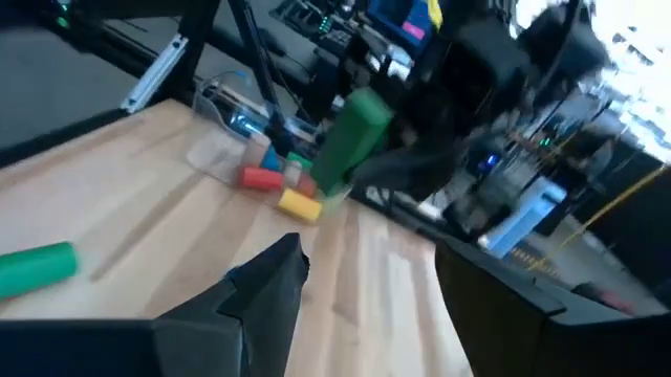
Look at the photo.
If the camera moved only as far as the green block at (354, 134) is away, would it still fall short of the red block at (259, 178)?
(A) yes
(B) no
A
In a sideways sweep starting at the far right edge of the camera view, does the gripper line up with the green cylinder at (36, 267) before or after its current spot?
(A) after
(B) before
A
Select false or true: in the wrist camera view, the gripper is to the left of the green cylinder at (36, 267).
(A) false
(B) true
A
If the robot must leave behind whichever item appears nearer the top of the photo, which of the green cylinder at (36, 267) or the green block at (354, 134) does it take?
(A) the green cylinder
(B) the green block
A
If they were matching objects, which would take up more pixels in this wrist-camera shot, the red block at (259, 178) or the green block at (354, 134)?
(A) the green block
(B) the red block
A
